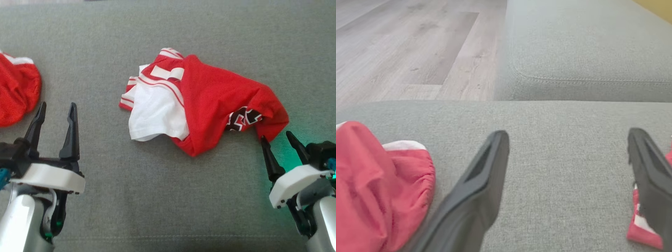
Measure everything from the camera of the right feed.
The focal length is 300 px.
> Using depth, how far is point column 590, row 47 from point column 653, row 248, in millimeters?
About 516 millimeters.
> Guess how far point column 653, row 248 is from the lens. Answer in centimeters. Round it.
About 21 centimeters.
